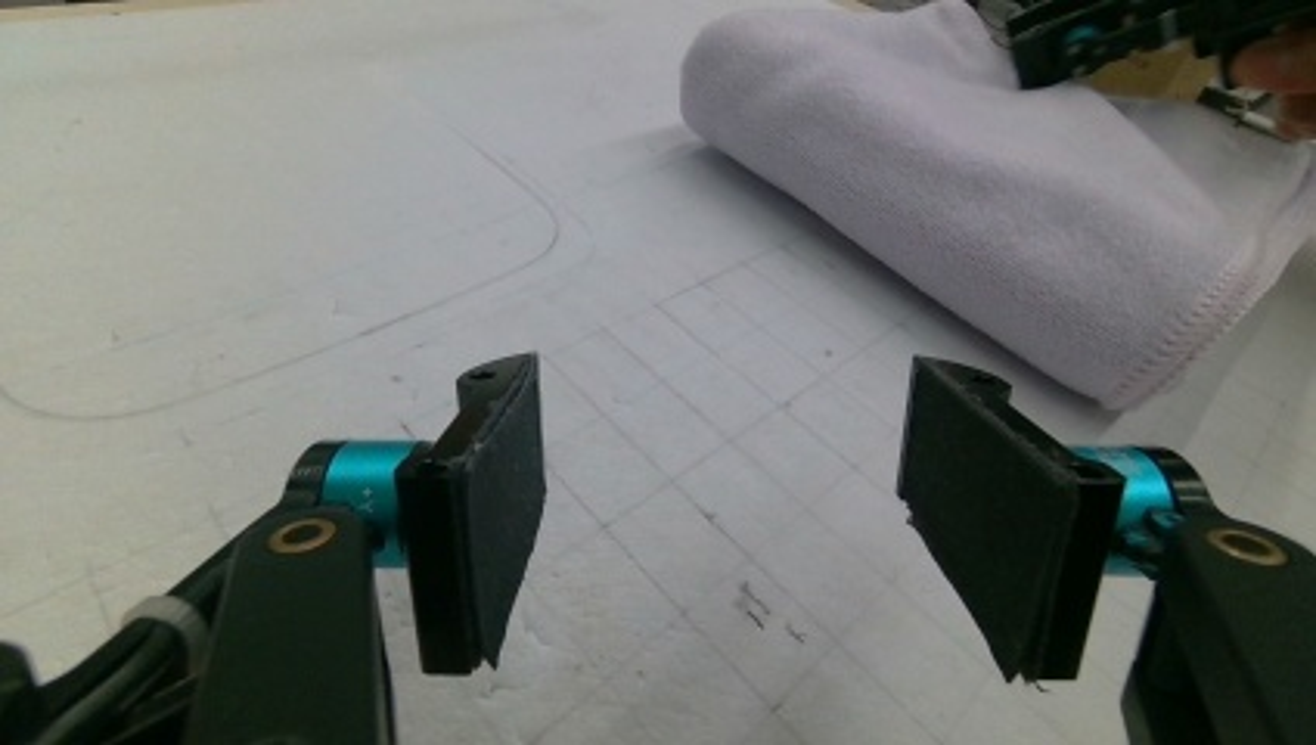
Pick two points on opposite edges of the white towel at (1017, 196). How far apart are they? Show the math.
True span: about 18.3 cm
Edge pixels: (687, 58), (1256, 297)
Apparent span = sqrt((1256 - 687)^2 + (297 - 58)^2) = 617 px
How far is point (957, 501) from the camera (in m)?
0.09
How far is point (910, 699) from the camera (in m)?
0.13
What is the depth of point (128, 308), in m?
0.16
